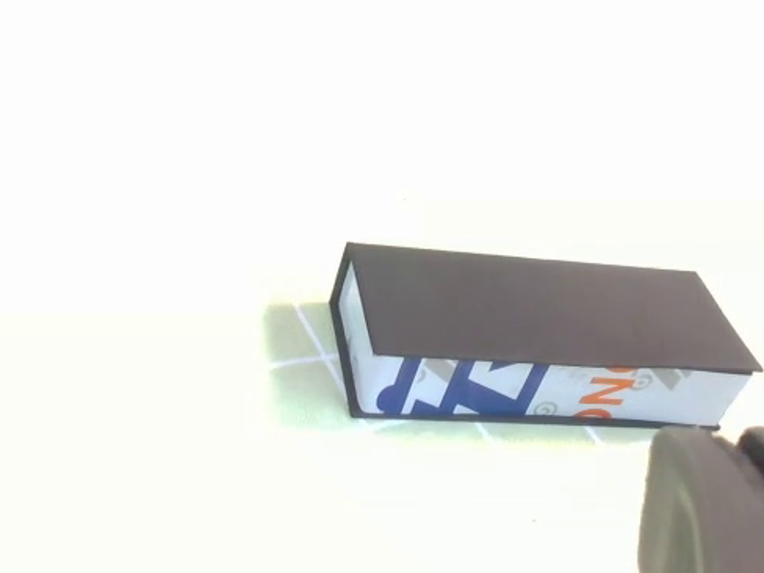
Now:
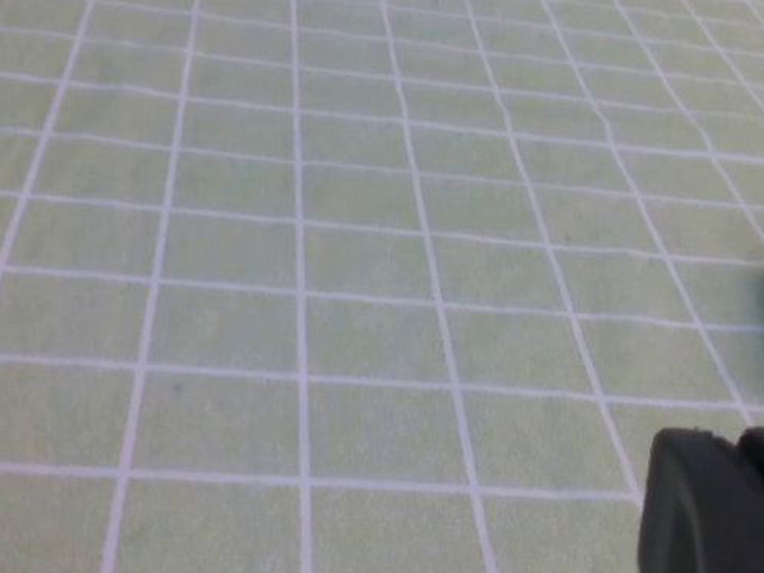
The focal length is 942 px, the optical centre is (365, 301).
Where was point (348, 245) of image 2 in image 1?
out of view
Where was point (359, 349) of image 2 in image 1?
out of view
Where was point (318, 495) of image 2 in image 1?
out of view
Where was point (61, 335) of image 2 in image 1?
out of view
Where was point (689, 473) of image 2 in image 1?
on the gripper
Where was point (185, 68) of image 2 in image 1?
out of view
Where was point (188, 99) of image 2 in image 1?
out of view
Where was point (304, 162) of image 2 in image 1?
out of view
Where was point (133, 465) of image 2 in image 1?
out of view
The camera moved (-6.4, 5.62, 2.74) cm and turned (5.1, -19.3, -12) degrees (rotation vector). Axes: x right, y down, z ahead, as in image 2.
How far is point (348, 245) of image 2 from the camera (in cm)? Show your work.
Same point in image 1: out of view, so can't triangulate
Depth ≈ 35.6 cm
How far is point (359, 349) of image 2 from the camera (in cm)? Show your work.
Same point in image 1: out of view, so can't triangulate
Depth ≈ 31.3 cm
